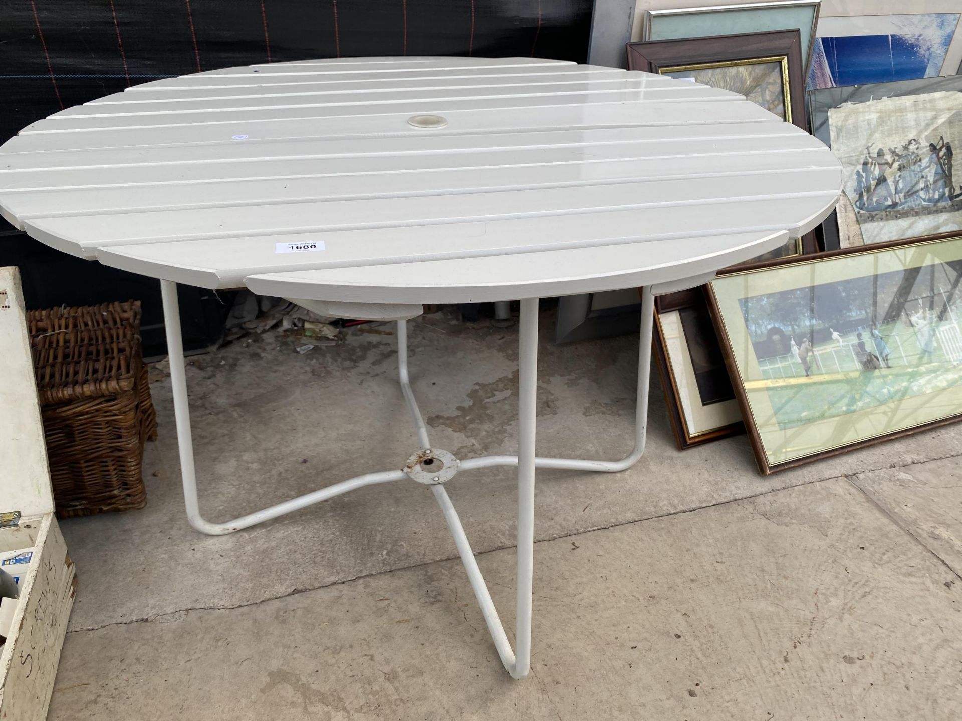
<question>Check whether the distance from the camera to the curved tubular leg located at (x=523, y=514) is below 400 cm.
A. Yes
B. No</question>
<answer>A.</answer>
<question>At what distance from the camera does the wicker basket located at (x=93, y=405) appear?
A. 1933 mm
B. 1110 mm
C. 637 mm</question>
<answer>A.</answer>
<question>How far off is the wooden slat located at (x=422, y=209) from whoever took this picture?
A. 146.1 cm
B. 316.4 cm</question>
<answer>A.</answer>
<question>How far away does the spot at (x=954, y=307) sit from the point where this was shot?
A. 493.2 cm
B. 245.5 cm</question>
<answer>B.</answer>
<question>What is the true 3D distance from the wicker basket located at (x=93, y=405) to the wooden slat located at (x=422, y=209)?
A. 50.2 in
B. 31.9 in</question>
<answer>B.</answer>
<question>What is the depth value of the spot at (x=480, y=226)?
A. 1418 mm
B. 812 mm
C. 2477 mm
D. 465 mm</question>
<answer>A.</answer>
